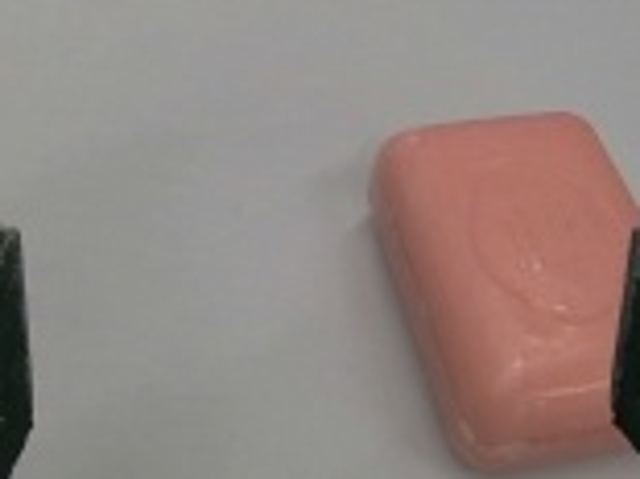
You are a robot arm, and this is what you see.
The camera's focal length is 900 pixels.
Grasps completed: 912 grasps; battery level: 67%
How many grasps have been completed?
912 grasps
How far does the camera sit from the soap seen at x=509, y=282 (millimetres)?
184 mm
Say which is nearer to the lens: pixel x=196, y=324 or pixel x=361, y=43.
pixel x=196, y=324
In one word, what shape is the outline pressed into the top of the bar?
Oval
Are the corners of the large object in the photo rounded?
Yes, they are rounded
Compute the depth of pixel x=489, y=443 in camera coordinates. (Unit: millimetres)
173 mm
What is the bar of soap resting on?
A plain grey surface
